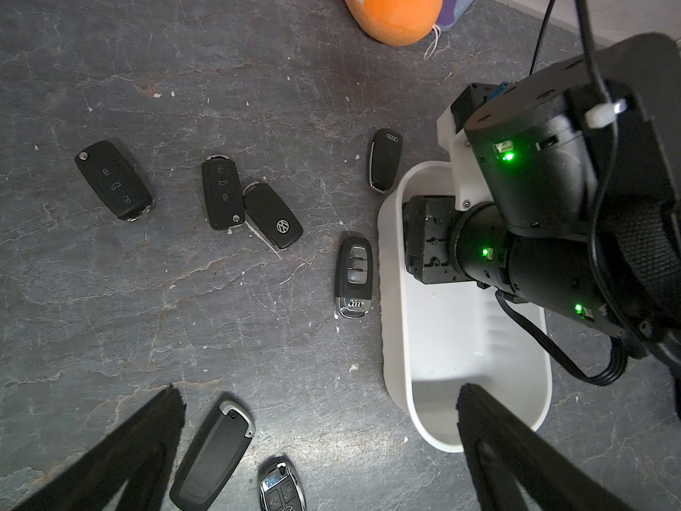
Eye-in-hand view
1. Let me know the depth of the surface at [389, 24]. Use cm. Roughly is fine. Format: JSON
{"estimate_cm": 31}
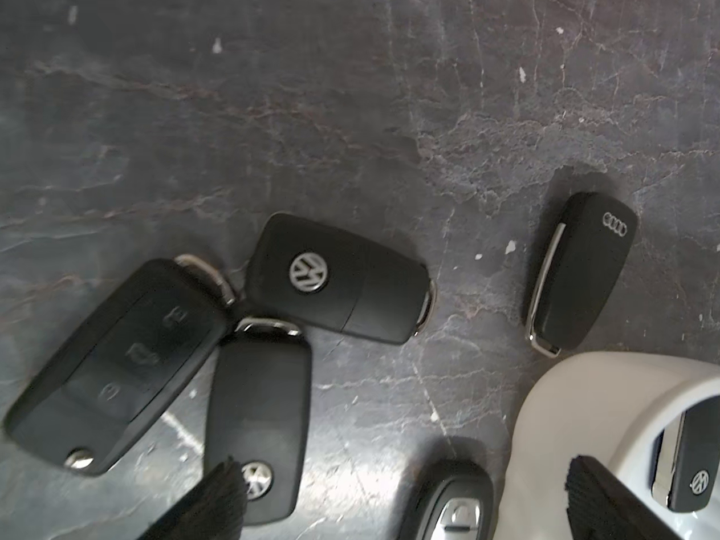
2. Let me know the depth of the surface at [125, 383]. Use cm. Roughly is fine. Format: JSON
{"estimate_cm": 13}
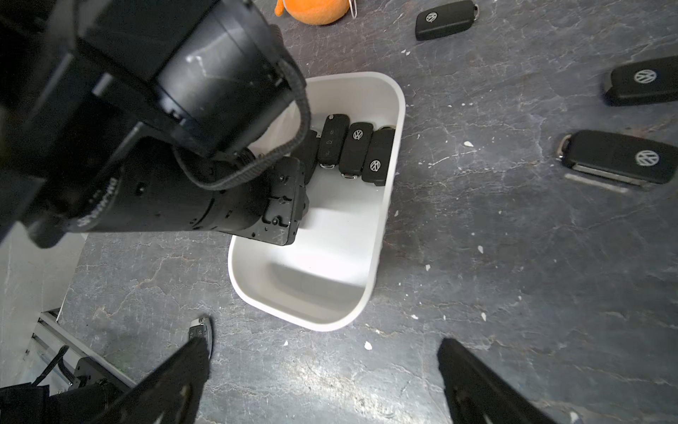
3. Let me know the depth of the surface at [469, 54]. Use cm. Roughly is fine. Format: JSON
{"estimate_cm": 28}
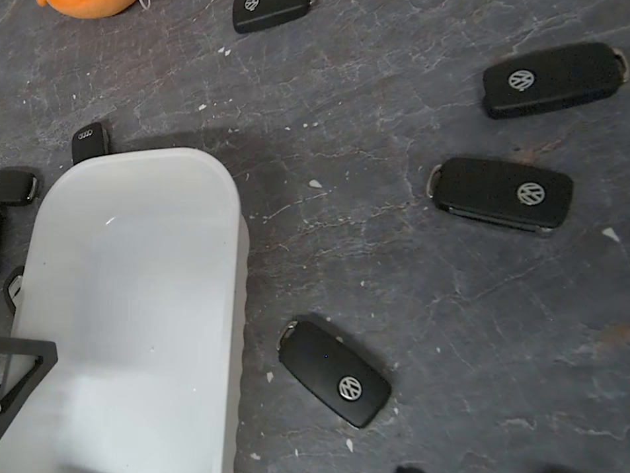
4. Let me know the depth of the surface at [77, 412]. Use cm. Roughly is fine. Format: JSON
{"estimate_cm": 31}
